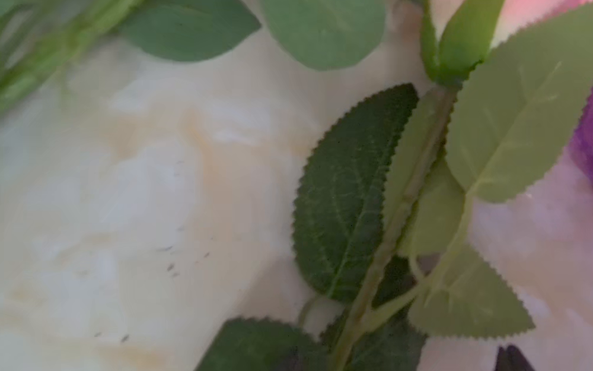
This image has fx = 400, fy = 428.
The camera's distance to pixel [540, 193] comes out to 13.5 centimeters.
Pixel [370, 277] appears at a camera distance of 11.2 centimeters.
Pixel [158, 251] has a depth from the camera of 13.0 centimeters.
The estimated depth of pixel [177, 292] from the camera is 12.9 centimeters.
